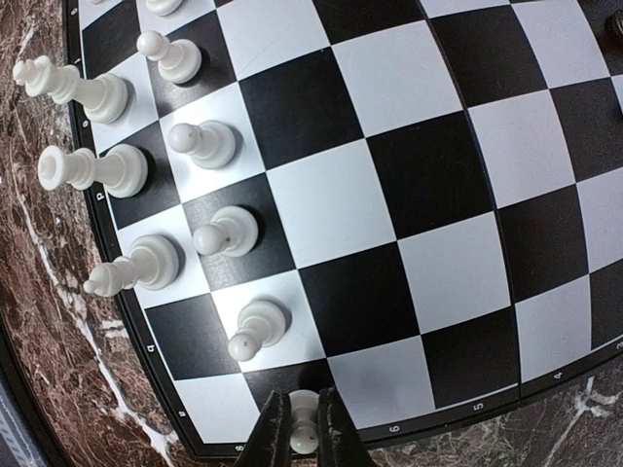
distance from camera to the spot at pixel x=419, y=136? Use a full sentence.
From the lens, the spot at pixel x=419, y=136 is about 9.1 centimetres away.

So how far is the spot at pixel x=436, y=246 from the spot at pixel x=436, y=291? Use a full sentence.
The straight-line distance between the spot at pixel x=436, y=246 and the spot at pixel x=436, y=291 is 1.4 centimetres.

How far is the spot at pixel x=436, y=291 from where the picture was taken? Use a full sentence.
From the lens, the spot at pixel x=436, y=291 is about 9.6 centimetres away.

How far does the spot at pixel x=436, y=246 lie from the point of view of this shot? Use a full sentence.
Along the camera's viewing axis, the spot at pixel x=436, y=246 is 9.4 centimetres out.

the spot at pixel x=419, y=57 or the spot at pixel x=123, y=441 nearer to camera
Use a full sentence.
Of the spot at pixel x=419, y=57 and the spot at pixel x=123, y=441, nearest the camera position is the spot at pixel x=419, y=57.

